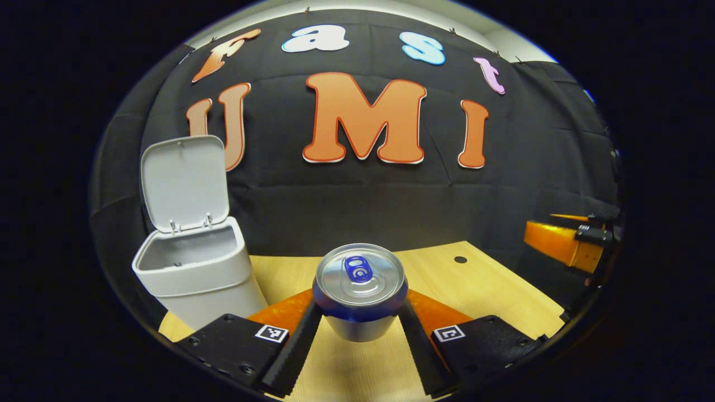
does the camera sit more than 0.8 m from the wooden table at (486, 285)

No

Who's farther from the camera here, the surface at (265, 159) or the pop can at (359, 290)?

surface at (265, 159)

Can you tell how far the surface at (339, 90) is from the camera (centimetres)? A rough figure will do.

40

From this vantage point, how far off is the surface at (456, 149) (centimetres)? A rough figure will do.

50

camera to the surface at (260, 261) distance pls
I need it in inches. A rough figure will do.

24

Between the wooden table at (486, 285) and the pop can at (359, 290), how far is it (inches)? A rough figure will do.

24

